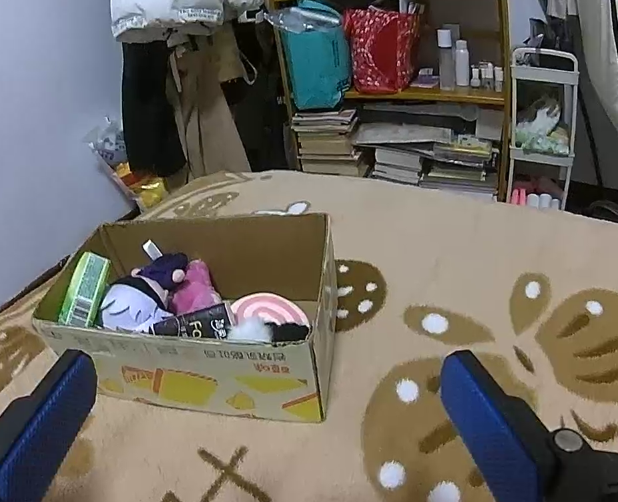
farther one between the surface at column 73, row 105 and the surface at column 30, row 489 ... The surface at column 73, row 105.
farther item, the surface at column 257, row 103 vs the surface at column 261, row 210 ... The surface at column 257, row 103.
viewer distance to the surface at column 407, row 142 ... 47.3 in.
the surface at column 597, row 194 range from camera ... 46.9 in.
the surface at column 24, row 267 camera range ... 44.4 in.
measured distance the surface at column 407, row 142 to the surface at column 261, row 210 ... 29.1 in.
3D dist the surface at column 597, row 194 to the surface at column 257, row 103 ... 49.2 in.
